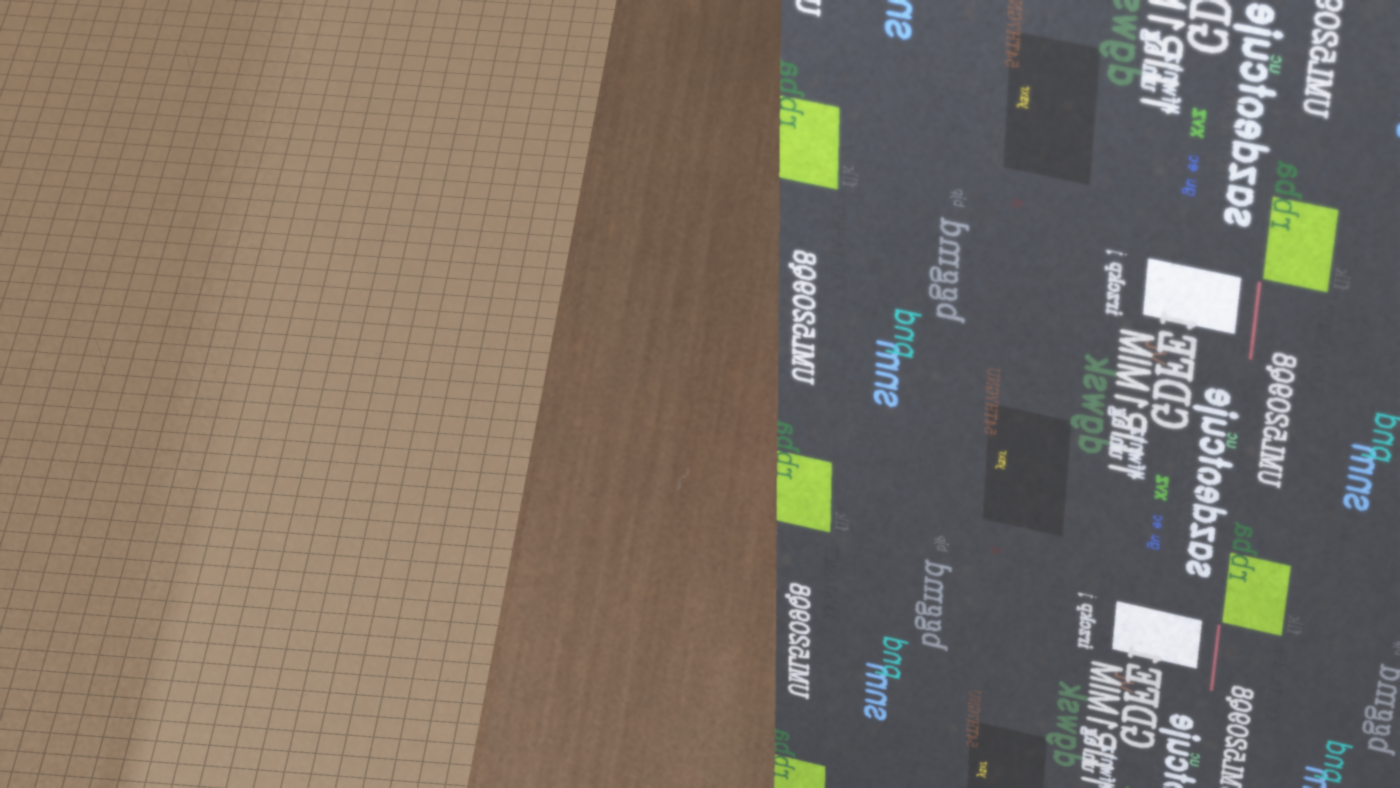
The distance from the camera to the spot at pixel (371, 200) is 80.7 inches.
The camera's distance to the spot at pixel (1294, 95) comes out to 25.7 inches.
As far as I can tell, the spot at pixel (1053, 512) is 28.9 inches from the camera.
Measured from the camera, the spot at pixel (953, 690) is 30.5 inches away.
From where the picture was taken, the spot at pixel (869, 361) is about 28.5 inches away.
The distance between the lens and the spot at pixel (1041, 28) is 26.0 inches.
Along the camera's viewing axis, the spot at pixel (929, 35) is 26.3 inches out.
